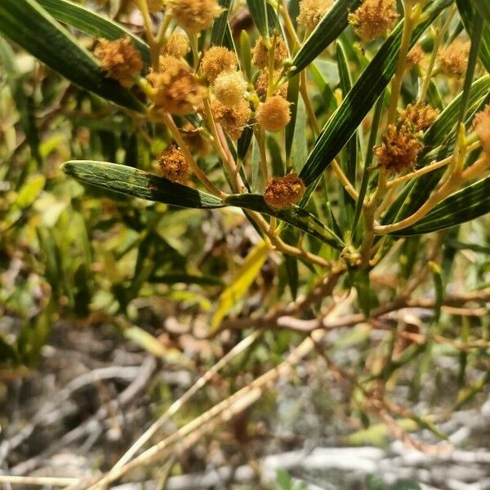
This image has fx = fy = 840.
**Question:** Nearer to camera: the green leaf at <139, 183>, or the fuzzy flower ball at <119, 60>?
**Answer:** The fuzzy flower ball.

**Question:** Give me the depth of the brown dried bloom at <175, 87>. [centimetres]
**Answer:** Around 12.8 centimeters.

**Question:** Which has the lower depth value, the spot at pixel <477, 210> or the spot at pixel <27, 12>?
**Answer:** The spot at pixel <27, 12>.

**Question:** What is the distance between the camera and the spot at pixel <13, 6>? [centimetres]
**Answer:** Around 12.4 centimeters.

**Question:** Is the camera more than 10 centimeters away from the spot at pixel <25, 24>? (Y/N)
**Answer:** Y.

